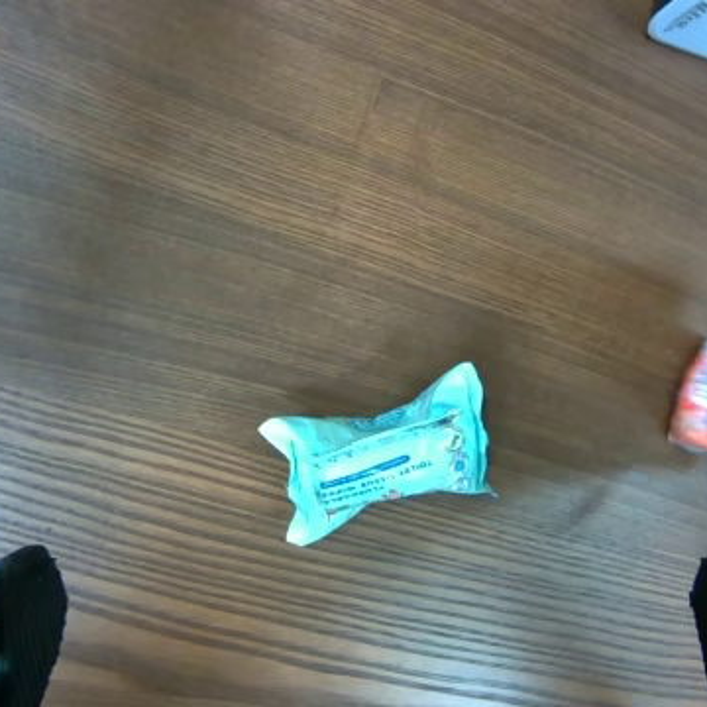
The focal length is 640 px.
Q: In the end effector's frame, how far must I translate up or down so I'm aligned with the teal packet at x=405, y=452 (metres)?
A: down: 0.122 metres
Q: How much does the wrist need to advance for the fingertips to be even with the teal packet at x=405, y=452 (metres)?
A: 0.209 metres
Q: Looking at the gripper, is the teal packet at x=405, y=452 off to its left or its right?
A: right
